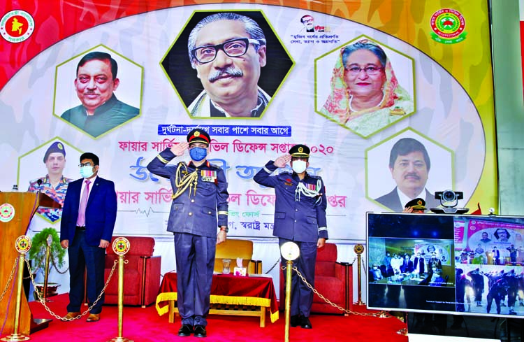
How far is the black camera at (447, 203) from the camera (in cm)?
360.4
